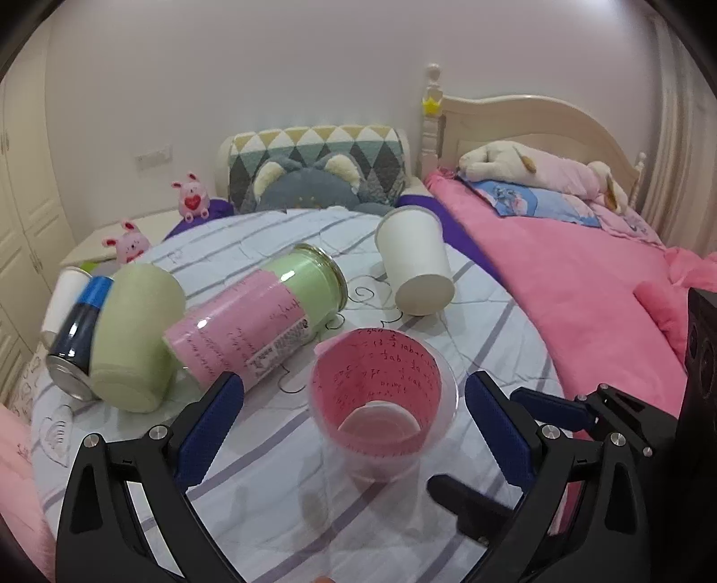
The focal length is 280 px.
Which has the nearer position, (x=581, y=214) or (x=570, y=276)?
(x=570, y=276)

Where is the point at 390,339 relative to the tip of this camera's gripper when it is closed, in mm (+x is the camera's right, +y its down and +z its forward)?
(19, -12, 7)

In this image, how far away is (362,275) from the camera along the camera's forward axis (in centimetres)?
28.2

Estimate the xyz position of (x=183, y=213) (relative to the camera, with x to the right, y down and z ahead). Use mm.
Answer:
(-548, -263, 748)

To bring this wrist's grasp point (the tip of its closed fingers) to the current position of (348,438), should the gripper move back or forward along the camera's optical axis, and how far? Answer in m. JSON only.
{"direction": "back", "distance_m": 0.035}

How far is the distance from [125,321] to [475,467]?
9.74 inches

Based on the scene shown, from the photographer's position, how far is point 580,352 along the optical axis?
0.375 meters

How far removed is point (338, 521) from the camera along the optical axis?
0.363 feet

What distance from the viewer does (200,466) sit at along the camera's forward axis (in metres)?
0.066

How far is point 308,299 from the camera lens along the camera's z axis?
7.29 inches

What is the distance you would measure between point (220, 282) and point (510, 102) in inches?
51.81

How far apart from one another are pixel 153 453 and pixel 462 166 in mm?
1176

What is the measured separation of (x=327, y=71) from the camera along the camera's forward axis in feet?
2.705

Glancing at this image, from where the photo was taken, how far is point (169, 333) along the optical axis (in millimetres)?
139

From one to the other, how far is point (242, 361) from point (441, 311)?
0.172m

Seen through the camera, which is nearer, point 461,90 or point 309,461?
point 309,461

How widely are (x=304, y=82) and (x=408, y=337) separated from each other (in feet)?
3.743

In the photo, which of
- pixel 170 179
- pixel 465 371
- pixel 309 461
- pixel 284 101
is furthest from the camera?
pixel 170 179

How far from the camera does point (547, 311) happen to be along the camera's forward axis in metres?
0.462

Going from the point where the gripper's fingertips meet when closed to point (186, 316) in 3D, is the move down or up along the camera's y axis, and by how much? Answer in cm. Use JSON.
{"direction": "up", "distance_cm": 2.1}

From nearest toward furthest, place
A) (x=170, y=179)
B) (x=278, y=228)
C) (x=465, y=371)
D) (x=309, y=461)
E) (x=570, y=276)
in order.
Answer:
(x=309, y=461)
(x=465, y=371)
(x=278, y=228)
(x=570, y=276)
(x=170, y=179)

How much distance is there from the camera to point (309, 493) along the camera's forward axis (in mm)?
124

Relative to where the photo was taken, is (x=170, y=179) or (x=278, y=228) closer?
(x=278, y=228)

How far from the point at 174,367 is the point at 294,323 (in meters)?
0.105

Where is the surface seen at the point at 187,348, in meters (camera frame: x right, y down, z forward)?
(-0.093, 0.030, 0.134)

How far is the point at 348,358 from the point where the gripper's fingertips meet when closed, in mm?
8

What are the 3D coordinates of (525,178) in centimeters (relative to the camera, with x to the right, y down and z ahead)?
(66.8, -44.7, 84.3)
